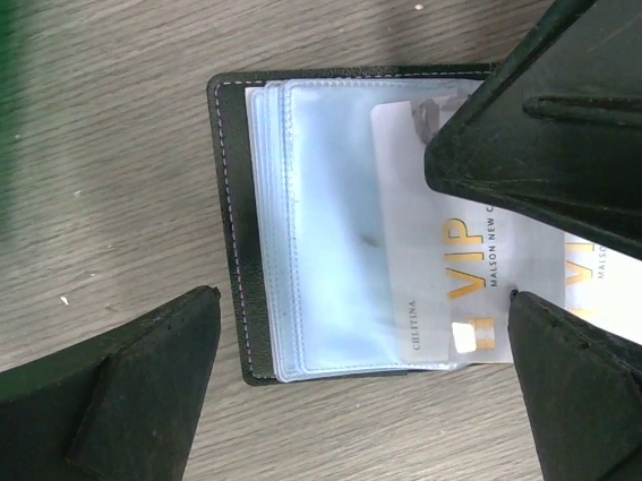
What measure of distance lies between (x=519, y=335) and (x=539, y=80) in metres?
0.071

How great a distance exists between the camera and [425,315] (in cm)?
15.8

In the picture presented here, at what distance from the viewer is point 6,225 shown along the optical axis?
0.166 m

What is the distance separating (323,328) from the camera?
162 mm

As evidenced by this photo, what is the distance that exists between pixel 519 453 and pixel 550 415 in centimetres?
8.7

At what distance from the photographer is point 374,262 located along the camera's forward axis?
155 mm

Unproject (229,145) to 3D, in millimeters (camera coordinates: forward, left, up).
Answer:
(159, 28, 30)

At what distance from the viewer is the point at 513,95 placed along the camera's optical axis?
0.331ft

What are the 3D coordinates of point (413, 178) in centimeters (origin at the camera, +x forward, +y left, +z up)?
(14.8, -2.9, 1.9)

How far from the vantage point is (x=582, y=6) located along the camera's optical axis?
8.3 cm

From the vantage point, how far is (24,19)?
6.00 inches

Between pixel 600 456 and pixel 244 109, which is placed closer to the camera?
pixel 600 456

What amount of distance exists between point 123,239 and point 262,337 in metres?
0.055

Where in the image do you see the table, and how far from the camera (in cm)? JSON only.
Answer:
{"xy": [95, 39], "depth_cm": 15.3}

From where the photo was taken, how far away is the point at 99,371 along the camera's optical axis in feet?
0.295

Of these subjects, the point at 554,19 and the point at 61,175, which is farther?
the point at 61,175

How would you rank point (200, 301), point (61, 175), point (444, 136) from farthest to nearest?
1. point (61, 175)
2. point (200, 301)
3. point (444, 136)

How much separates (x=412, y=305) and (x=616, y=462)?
83 mm

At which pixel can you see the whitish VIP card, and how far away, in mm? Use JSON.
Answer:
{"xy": [458, 276], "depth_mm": 153}
